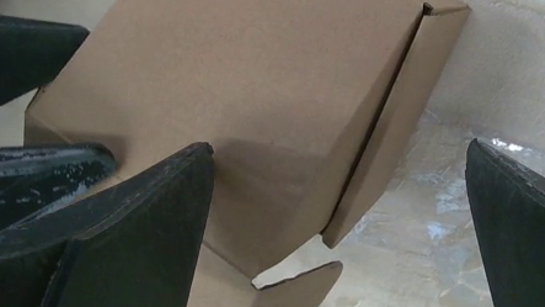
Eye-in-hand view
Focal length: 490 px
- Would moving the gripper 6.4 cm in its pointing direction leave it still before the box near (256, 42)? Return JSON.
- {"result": false}
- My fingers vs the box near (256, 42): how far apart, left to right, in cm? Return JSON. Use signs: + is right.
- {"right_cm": -2.7}
